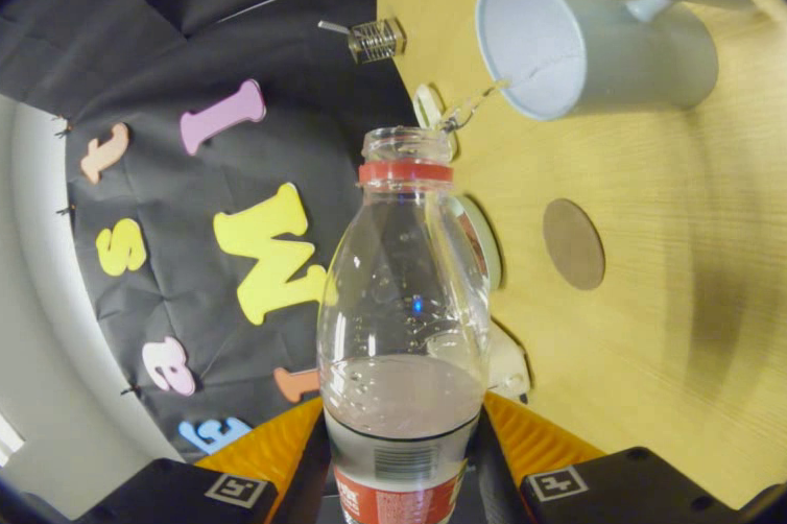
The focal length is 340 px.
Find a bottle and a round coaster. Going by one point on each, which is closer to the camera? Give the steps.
Bottle: pixel (403, 316), depth ≈ 9.8 cm
Round coaster: pixel (575, 248), depth ≈ 34.6 cm
Comparison: 9.8 < 34.6
Answer: bottle
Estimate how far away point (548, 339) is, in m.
0.51
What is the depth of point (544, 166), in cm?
34.4
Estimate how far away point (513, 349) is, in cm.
54.8
